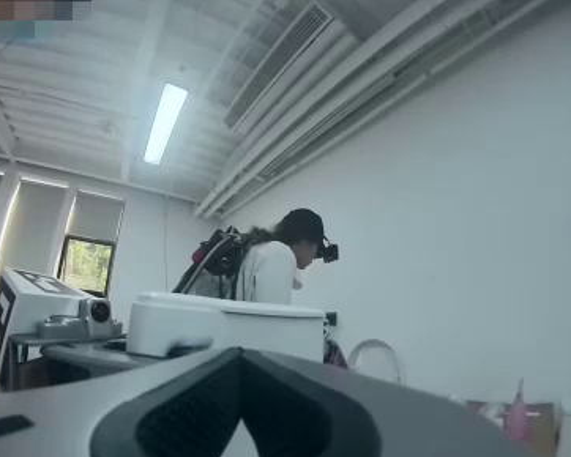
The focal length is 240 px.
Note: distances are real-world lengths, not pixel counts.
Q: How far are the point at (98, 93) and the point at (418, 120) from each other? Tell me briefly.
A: Approximately 8.1 feet.
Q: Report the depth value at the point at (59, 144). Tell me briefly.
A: Maybe 6.5 feet.
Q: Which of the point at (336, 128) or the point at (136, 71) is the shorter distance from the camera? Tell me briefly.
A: The point at (136, 71) is closest.
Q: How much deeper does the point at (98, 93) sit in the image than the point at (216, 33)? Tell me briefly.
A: The point at (98, 93) sits 0.8 feet further back.
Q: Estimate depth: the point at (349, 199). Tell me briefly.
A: Around 5.6 feet.
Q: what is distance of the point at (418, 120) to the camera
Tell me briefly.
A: Maybe 4.5 feet.
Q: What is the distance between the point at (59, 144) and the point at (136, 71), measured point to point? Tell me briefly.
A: ~5.7 feet
